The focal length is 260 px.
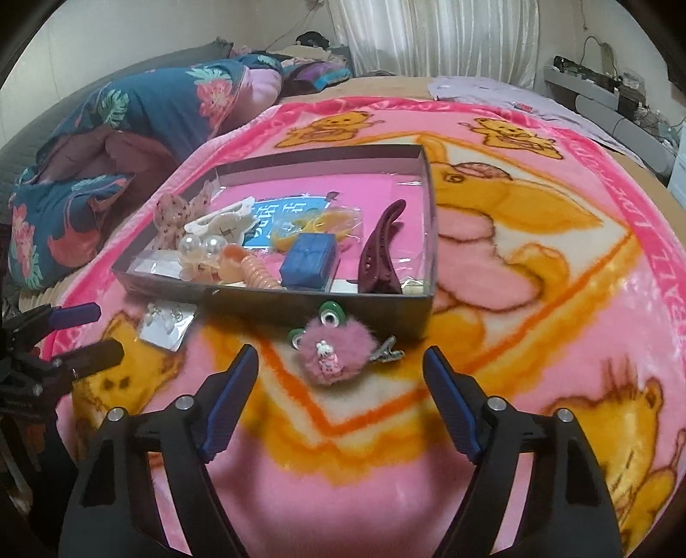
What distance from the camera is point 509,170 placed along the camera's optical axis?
27.6 centimetres

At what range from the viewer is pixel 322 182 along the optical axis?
30.1cm

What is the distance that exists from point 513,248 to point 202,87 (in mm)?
674

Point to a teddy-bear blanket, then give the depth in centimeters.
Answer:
(535,240), 18.6 centimeters

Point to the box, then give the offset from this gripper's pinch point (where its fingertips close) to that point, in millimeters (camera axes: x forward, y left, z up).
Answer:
(309, 302), offset (8, 17, 26)

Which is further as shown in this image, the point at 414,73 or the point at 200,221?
the point at 414,73

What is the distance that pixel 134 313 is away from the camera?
0.199m

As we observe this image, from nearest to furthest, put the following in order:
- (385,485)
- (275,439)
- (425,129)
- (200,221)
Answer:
(385,485) < (275,439) < (200,221) < (425,129)

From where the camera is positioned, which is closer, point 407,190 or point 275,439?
point 275,439

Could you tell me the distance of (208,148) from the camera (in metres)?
0.475

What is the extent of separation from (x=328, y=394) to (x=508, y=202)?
0.830ft

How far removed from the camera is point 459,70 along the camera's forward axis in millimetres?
1668

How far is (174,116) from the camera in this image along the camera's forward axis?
1.286 ft

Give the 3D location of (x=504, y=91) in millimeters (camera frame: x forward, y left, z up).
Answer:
(801, -769, 890)

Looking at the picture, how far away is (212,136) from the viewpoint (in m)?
0.493

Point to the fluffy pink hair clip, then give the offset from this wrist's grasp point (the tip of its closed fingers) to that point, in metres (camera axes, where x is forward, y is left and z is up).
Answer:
(337, 352), offset (-0.008, 0.003, 0.003)

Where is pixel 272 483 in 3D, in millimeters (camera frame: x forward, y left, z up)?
(99, 34, -100)

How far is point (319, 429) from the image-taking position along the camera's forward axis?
0.118 meters

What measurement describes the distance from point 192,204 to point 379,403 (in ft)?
0.885

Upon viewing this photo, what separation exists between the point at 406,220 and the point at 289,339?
0.483 feet
